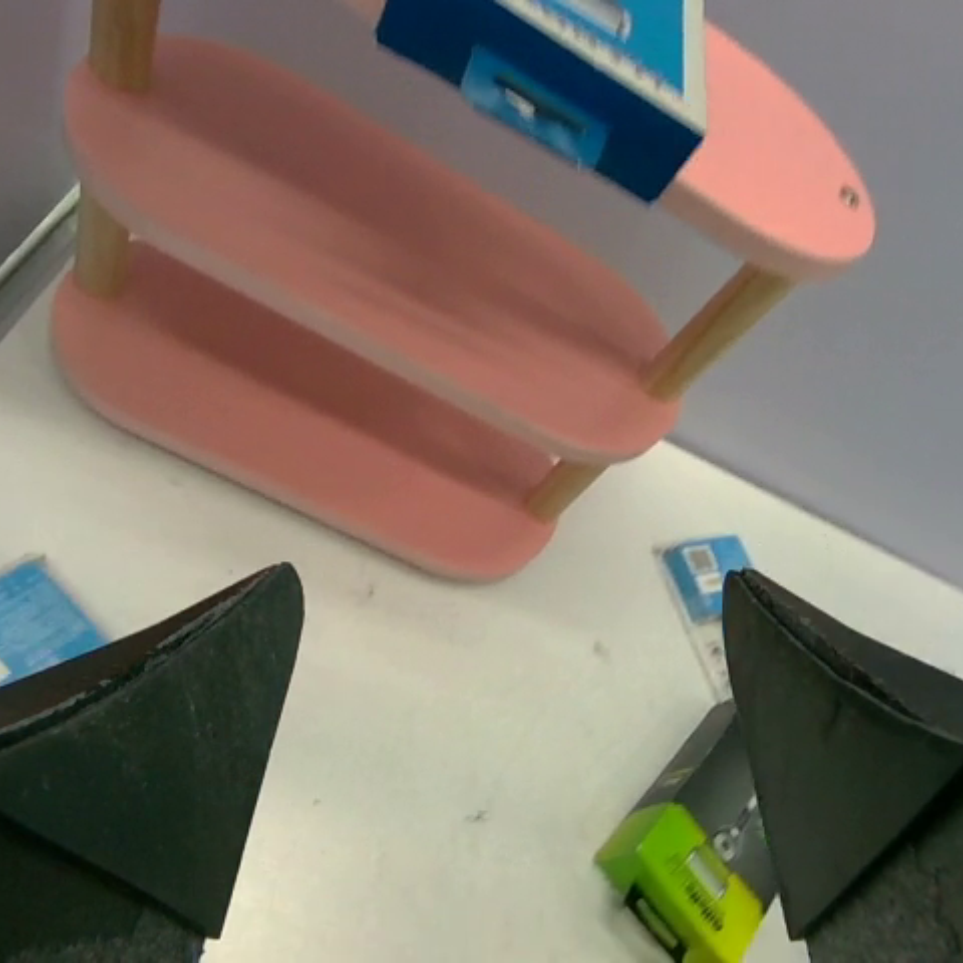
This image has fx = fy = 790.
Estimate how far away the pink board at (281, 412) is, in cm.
55.0
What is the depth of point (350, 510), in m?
0.551
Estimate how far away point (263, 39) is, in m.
0.553
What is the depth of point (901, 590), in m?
0.882
